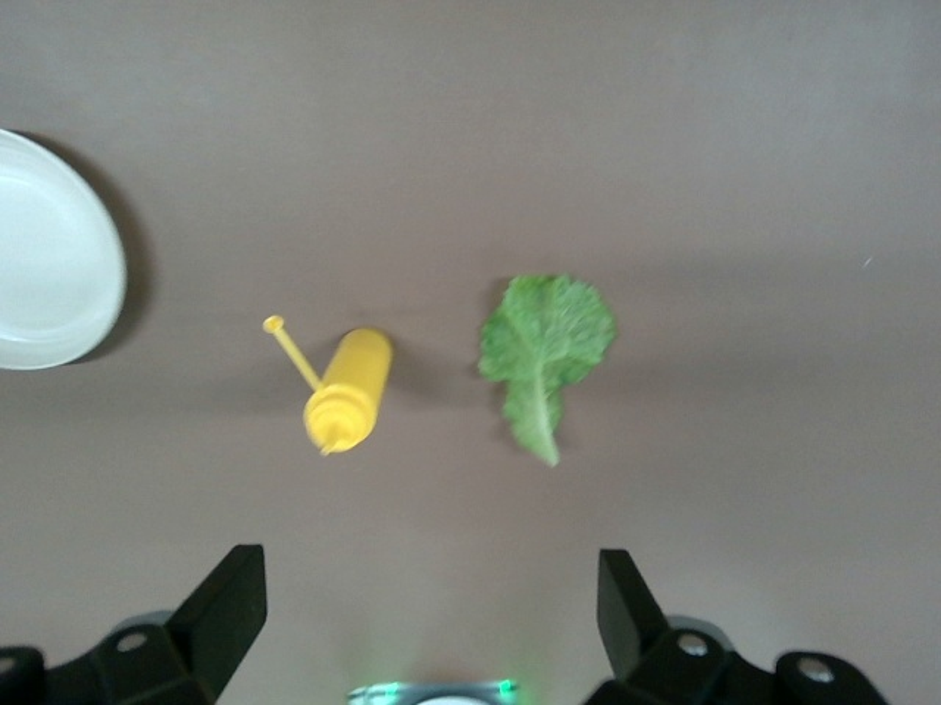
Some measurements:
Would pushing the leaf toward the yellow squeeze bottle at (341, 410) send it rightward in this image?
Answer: no
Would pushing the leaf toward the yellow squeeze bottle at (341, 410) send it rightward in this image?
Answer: no
